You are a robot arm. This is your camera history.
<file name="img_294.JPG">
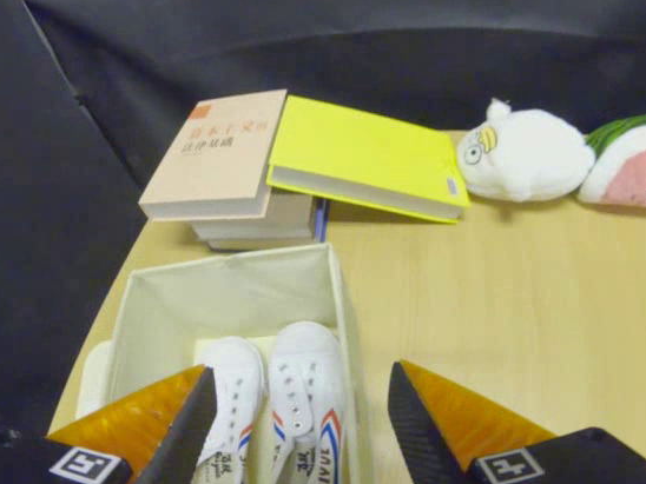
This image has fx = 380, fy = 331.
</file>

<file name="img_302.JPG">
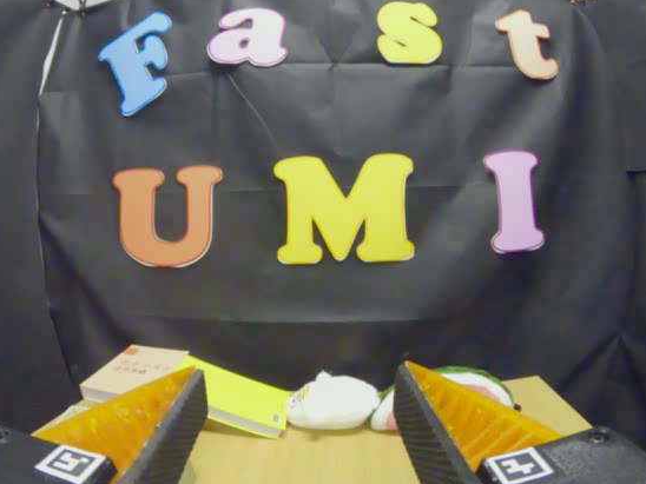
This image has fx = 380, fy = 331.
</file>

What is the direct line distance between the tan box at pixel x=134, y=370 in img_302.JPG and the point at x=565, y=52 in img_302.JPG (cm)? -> The distance is about 141.5 cm.
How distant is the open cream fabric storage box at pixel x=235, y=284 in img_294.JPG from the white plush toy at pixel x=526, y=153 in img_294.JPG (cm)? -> Estimated: 38.6 cm.
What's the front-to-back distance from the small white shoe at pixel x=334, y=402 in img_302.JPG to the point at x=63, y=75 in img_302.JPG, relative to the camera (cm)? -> I'd say 20.9 cm.
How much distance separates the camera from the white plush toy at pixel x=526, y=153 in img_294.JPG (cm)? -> Somewhere near 41.9 cm.
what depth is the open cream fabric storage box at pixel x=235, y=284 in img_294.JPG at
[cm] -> The camera is 32.1 cm from the open cream fabric storage box at pixel x=235, y=284 in img_294.JPG.
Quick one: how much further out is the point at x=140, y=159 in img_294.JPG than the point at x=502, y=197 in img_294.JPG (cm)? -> It's 34.0 cm farther away.
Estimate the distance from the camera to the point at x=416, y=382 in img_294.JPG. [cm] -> I'd say 13.2 cm.
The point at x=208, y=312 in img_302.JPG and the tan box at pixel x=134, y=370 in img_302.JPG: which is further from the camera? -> the point at x=208, y=312 in img_302.JPG
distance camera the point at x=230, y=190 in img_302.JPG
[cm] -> It's roughly 90.5 cm from the lens.
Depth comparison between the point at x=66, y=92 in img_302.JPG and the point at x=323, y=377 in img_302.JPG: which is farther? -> Probably the point at x=66, y=92 in img_302.JPG.
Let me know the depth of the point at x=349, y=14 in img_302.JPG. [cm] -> That's 86.7 cm.
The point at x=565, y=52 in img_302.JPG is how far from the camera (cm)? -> 78.1 cm, roughly.
